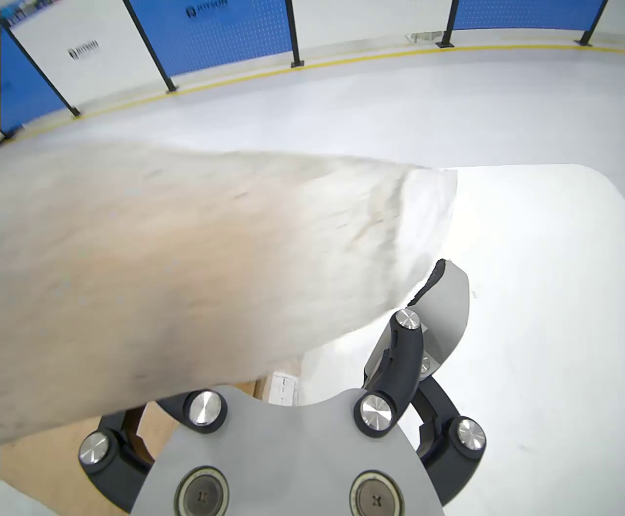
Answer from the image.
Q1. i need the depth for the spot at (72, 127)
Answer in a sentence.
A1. From the lens, the spot at (72, 127) is about 2.52 metres away.

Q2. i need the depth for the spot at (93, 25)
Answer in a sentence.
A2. From the lens, the spot at (93, 25) is about 2.03 metres away.

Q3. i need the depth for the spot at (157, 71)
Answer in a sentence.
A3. From the lens, the spot at (157, 71) is about 2.41 metres away.

